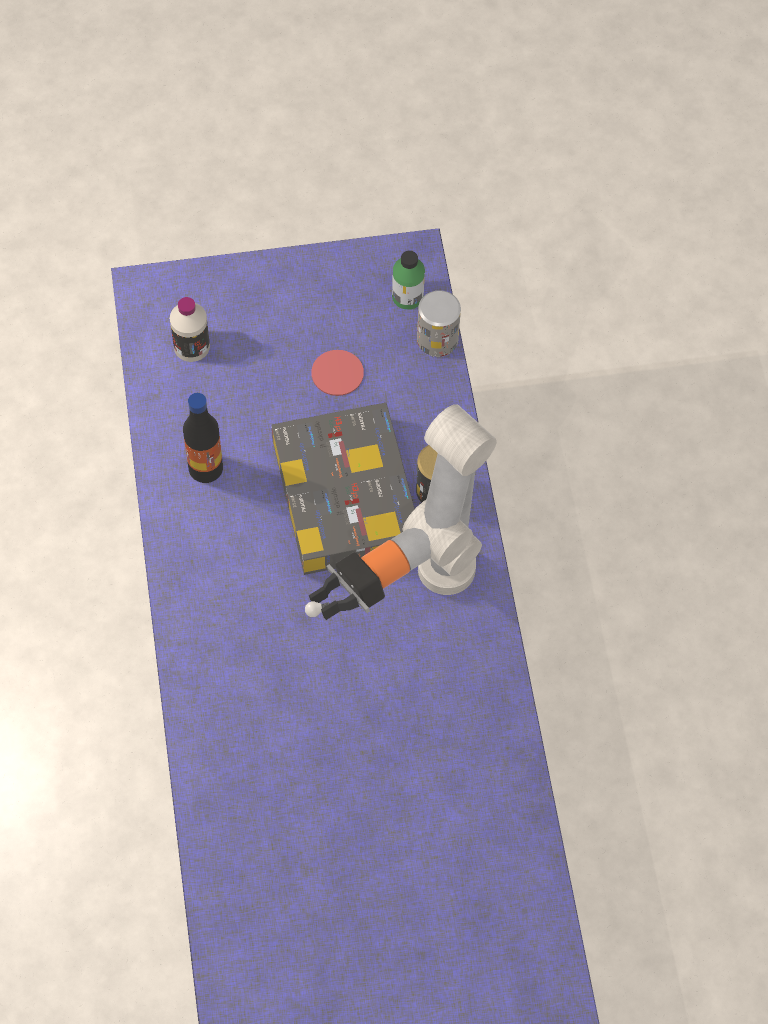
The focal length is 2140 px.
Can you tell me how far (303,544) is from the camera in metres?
3.57

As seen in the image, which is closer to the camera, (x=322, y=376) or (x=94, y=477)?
(x=322, y=376)

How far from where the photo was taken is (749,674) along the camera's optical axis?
4247 millimetres

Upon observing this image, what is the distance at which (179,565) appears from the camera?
3.62 metres

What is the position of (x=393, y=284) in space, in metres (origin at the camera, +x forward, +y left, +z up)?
(3.816, -0.017, 0.406)

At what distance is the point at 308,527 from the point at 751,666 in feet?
3.68

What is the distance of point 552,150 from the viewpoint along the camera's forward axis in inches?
189.97

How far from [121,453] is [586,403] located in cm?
98.3

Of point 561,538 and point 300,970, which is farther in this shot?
point 561,538

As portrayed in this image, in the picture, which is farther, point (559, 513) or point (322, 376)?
point (559, 513)

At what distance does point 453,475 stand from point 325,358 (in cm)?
64.8

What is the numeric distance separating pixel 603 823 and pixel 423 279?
3.645 ft

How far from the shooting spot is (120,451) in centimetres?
445.8

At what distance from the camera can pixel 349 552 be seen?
3.57m

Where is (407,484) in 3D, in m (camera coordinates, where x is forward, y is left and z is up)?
(3.626, -0.040, 0.047)

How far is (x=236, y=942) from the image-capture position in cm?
332.1

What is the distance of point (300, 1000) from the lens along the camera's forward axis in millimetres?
3281
